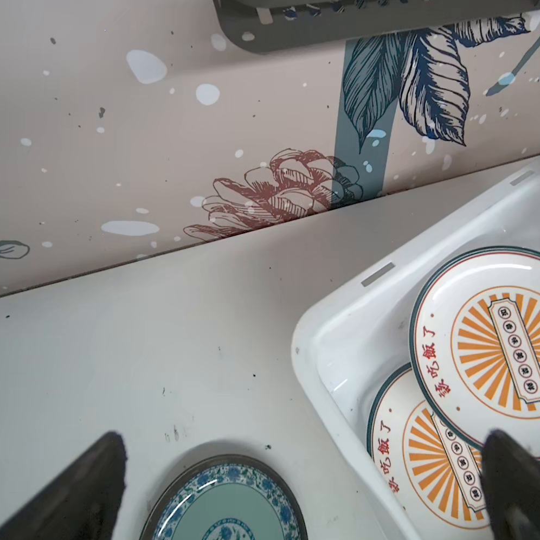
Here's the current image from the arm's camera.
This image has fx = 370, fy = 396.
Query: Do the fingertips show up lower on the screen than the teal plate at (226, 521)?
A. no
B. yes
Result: A.
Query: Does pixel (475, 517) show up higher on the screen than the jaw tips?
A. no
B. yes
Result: A.
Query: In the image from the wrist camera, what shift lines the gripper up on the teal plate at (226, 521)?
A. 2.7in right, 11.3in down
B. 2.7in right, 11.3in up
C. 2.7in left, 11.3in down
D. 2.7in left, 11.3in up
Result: C.
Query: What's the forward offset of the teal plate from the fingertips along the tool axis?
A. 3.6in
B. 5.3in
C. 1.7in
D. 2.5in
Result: B.
